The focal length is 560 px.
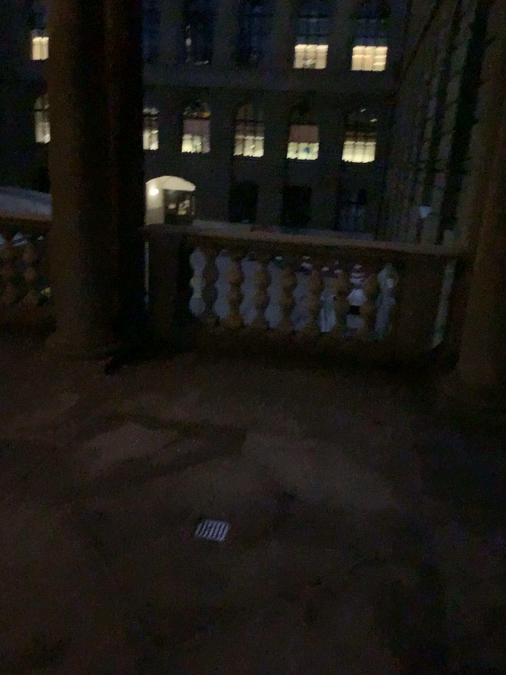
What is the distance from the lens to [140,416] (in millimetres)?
3486

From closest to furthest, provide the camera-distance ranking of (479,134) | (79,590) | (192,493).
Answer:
(79,590) → (192,493) → (479,134)

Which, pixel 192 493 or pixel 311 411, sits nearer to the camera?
pixel 192 493

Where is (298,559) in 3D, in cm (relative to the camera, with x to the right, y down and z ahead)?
(19, 95, 232)

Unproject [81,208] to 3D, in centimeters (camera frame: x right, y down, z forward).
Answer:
(-120, -86, 394)

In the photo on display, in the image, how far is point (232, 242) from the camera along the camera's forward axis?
453 centimetres

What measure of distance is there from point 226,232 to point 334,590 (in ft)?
9.82

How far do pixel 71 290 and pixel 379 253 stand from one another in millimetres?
2330

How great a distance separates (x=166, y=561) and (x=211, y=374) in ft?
6.70

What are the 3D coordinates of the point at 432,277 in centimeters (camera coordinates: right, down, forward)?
(138, -41, 428)

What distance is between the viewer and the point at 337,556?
7.72 feet

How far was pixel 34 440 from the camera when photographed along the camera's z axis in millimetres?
3148

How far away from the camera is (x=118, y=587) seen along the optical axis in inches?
83.1

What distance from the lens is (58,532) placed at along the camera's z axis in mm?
2395

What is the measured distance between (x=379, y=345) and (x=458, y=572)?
2429mm

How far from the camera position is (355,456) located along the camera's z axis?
3.18 metres

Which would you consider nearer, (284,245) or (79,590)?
(79,590)

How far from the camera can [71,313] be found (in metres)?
4.09

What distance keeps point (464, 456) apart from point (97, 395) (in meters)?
2.33

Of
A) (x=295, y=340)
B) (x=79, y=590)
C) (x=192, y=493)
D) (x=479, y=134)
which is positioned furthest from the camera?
(x=295, y=340)

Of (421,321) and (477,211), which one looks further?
(421,321)

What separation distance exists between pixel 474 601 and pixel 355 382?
2.19 m

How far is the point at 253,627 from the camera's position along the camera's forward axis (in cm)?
196
